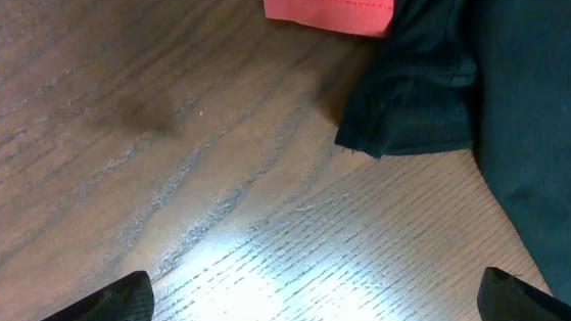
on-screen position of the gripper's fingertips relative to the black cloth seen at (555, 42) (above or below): below
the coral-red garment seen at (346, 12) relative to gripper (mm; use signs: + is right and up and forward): (14, 76, 84)
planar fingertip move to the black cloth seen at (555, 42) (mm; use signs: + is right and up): (106, 64)
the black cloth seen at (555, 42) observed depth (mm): 143
